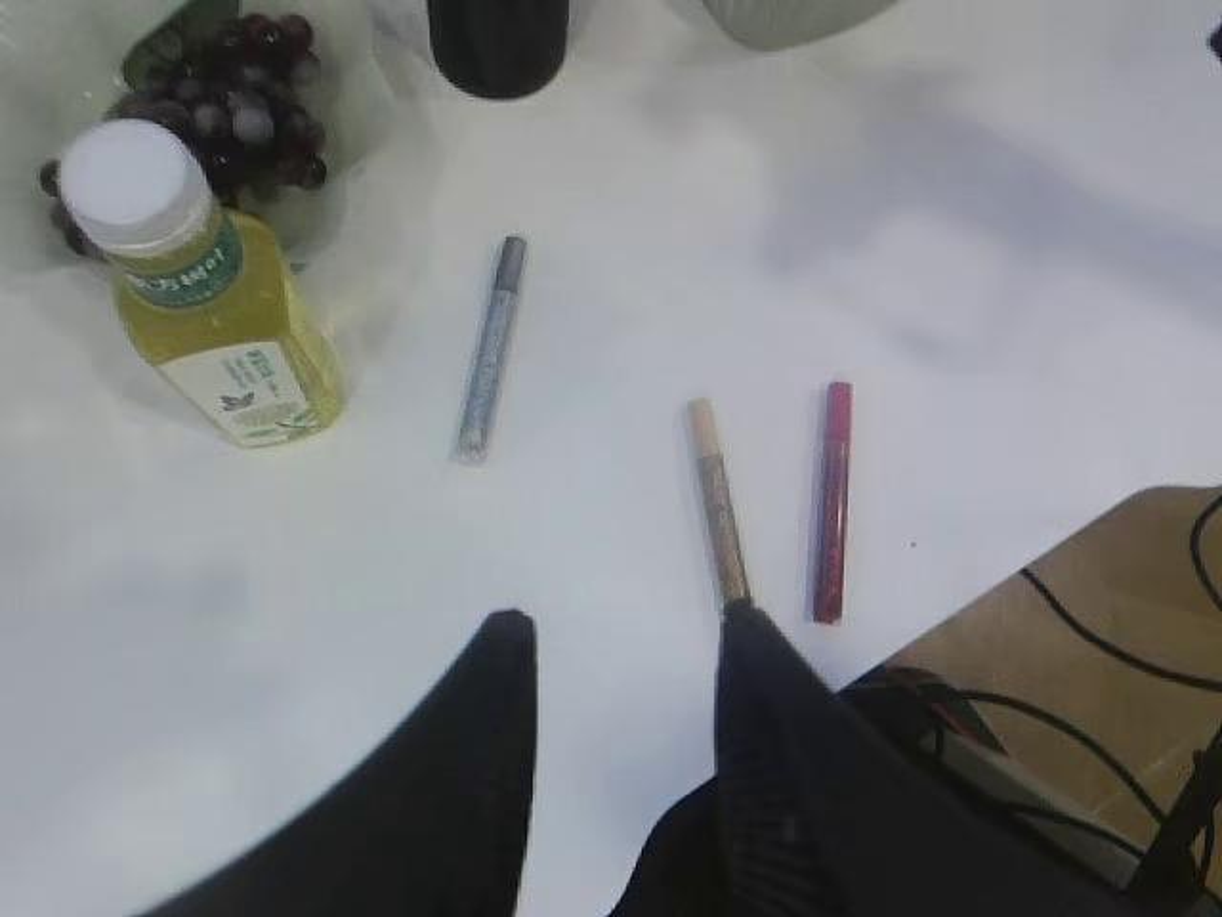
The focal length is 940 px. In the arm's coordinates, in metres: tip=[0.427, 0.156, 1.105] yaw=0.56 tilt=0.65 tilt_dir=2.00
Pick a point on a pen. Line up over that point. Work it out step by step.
Pen: at (837, 434)
Where the gripper would land: (544, 687)
Gap right in the image ≈ 0.150 m
Gap up in the image ≈ 0.129 m
Image right, in the arm's axes = (cos(yaw), sin(yaw)) = (cos(0.56), sin(0.56)) = (0.847, 0.531)
Image up, in the arm's axes = (-sin(yaw), cos(yaw)) = (-0.531, 0.847)
Move = gap right * image right + gap up * image up = 0.150 * (0.847, 0.531) + 0.129 * (-0.531, 0.847) = (0.059, 0.189) m
Goal = tip + move = (0.427, 0.156) + (0.059, 0.189) = (0.486, 0.345) m
Length of the move = sqrt(0.059^2 + 0.189^2) = 0.198 m
Lined up before moving (within 0.02 m)? 0.198 >= 0.02, so no
